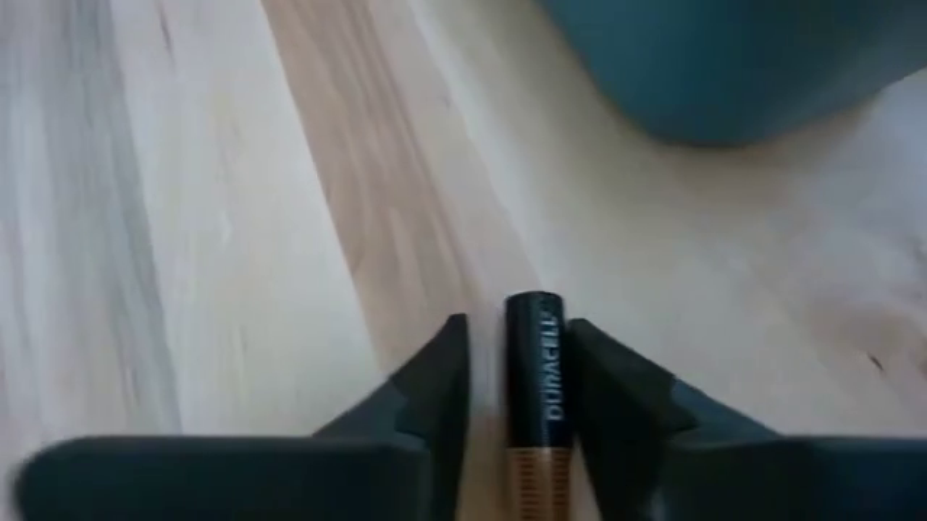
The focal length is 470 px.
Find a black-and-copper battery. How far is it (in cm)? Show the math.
Pixel: (539, 420)
Edge pixels: (508, 407), (566, 405)
Apparent size = sqrt((566 - 508)^2 + (407 - 405)^2) = 58 px
Physical size ≈ 1.0 cm
Depth = focal length * physical size / apparent size = 470 * 1.0 / 58 = 8.1 cm
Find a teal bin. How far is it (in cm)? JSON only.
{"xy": [722, 71], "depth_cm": 8.8}
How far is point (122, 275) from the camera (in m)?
0.092
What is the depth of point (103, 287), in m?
0.089
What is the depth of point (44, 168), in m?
0.099
